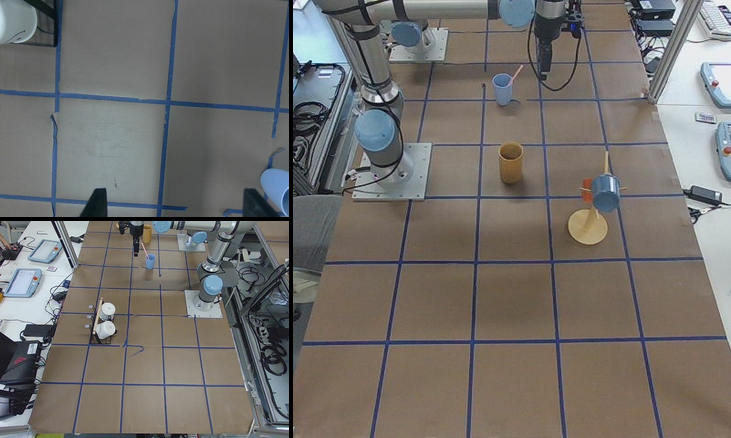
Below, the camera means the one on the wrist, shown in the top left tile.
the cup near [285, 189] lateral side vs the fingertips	right
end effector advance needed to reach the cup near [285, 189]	234 millimetres
